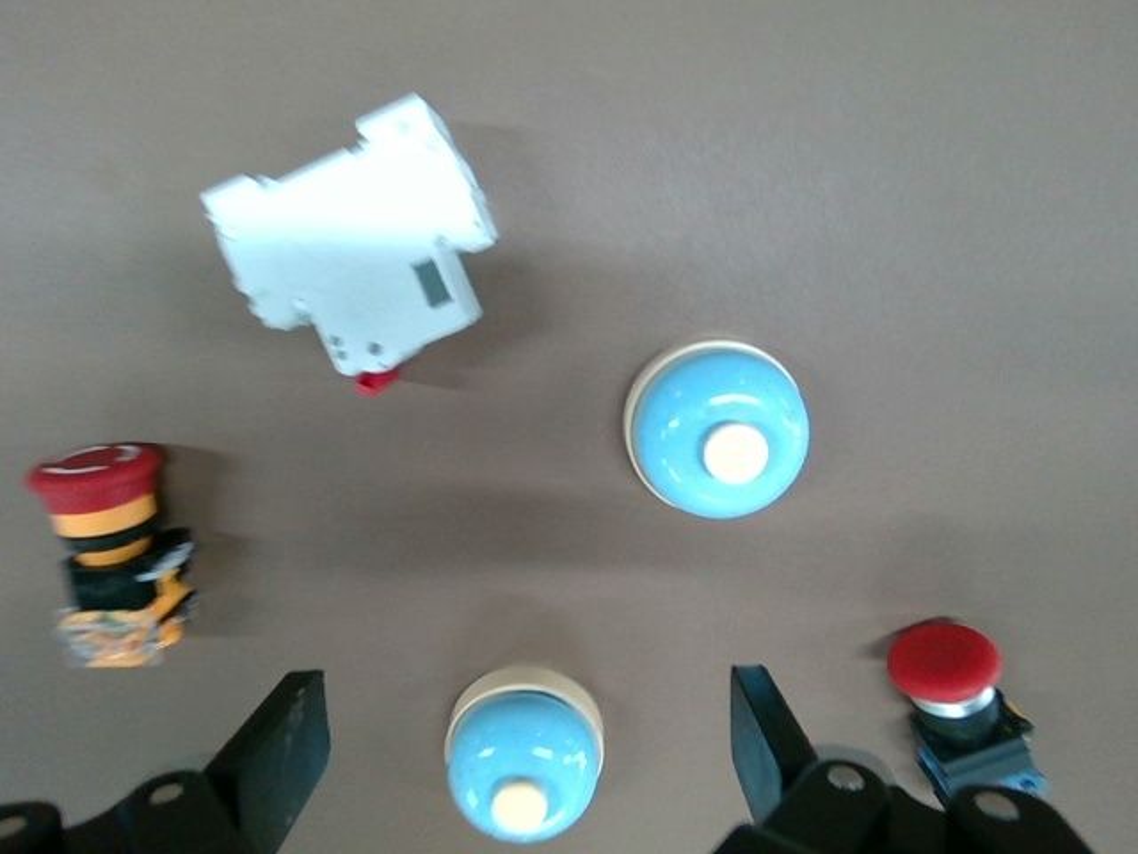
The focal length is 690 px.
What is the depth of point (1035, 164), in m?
0.230
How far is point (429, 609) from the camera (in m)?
0.273
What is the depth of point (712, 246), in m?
0.239
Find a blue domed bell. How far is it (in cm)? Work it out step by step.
Location: (523, 753)
Opposite edges: (445, 754), (603, 754)
Span in the image = 603 − 445 = 158 px
Physical span ≈ 6.1 cm
Depth = focal length × physical span / span in the image = 690 × 6.1 / 158 = 26.6 cm
